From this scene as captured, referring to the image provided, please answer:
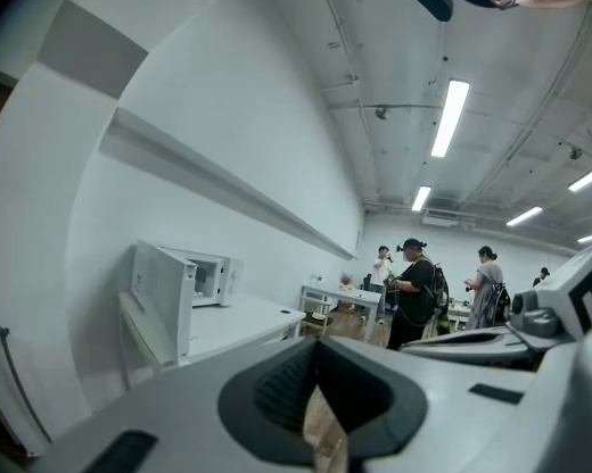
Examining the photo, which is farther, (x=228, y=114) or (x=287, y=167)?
(x=287, y=167)

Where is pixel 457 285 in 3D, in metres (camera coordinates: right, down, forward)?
(4.297, 1.277, 3.300)

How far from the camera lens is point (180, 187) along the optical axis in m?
0.854

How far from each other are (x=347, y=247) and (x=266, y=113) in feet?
9.265

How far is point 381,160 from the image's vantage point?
113.57 inches

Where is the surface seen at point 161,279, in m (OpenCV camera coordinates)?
(-0.360, 0.105, 0.395)

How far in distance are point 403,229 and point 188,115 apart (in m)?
5.094

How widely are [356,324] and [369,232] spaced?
2.822m

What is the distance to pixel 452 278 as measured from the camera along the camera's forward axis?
340.9 cm

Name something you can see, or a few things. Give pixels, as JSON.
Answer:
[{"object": "microwave", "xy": [197, 280]}]

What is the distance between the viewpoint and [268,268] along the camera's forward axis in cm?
155.9

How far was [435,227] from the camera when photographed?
3918 millimetres

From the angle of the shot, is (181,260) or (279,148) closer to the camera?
(181,260)

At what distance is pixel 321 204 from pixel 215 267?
1560mm

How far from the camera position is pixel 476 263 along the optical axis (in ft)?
10.414

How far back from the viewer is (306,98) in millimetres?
1498

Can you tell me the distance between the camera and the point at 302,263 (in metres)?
2.100
